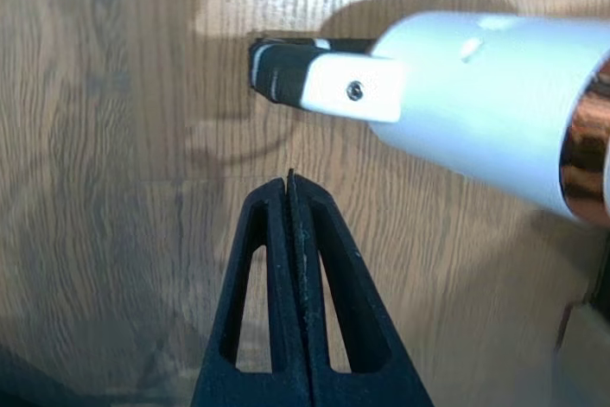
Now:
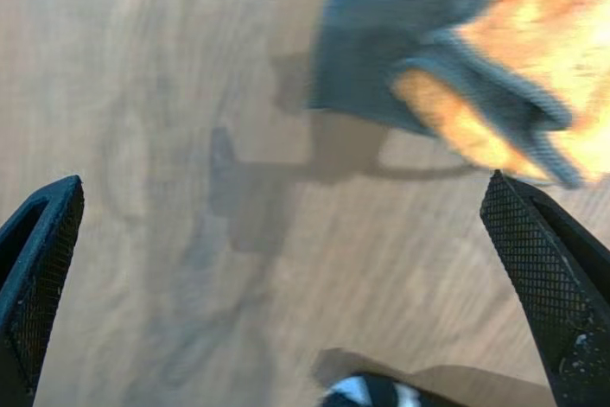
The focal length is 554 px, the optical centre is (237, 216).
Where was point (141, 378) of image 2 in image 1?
[94, 147]
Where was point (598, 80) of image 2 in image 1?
out of view
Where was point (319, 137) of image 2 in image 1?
out of view
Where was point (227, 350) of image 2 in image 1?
[159, 78]
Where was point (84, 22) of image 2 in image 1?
out of view
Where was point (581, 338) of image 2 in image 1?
on the gripper
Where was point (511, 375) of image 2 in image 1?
out of view
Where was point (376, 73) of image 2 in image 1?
out of view
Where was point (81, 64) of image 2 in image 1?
out of view
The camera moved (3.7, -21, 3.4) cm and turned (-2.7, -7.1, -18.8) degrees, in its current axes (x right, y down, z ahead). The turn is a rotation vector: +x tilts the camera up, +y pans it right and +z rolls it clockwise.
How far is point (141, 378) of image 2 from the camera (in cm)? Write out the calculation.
Match in image 1: (94, 147)
Lens distortion: small
Without the rotation = (94, 147) rotated by (2.7, 7.1, 18.8) degrees = (197, 92)
Shift in y = 92 − 378 = -286 px
Pixels from centre = 92 − 216 = -124 px
Depth = (focal length × move down − pixels from centre × move ahead) ÷ shift = (554 × (-21) − (-124) × 3.4) ÷ (-286) = (-11634 − (-421.6)) ÷ (-286) = -11212.4 ÷ (-286) = 39.2 cm
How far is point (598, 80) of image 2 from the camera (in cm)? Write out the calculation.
Match in image 1: out of view, so can't triangulate
Estimated depth ≈ 19.5 cm
